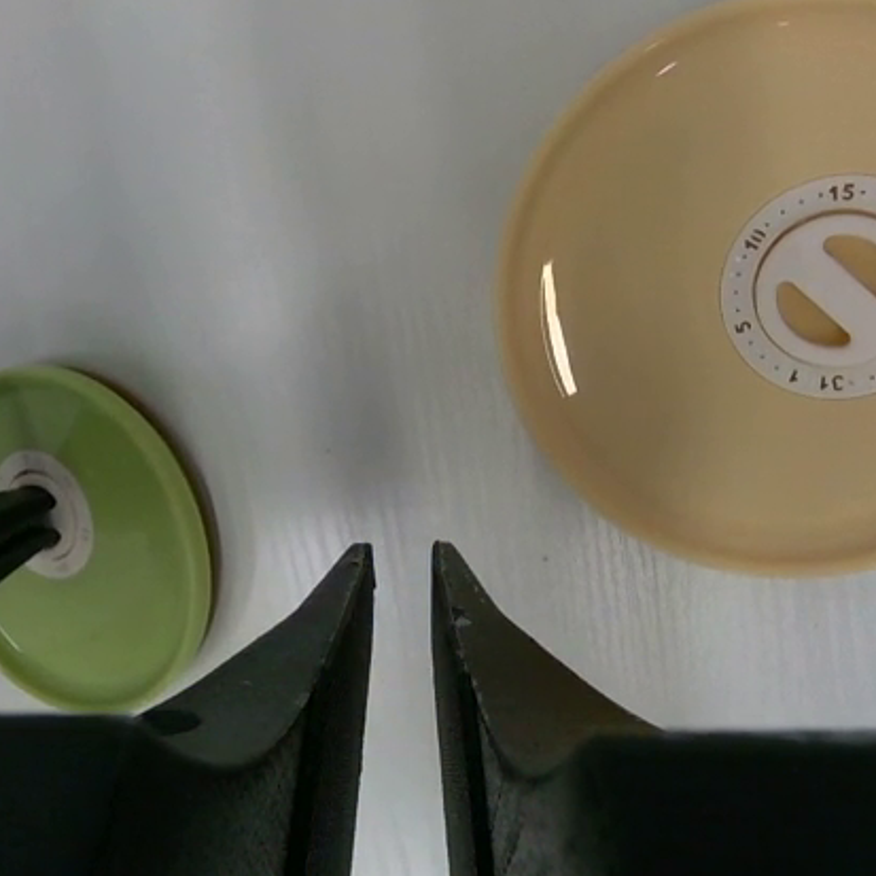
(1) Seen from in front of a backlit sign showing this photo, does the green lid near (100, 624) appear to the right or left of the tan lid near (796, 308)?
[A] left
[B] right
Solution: A
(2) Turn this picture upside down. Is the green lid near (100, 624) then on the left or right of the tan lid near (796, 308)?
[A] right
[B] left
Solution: A
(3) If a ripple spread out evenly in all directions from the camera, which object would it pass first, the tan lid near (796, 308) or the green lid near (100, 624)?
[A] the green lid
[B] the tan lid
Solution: B
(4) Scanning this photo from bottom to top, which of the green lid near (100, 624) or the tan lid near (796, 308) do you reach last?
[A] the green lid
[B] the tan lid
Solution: B
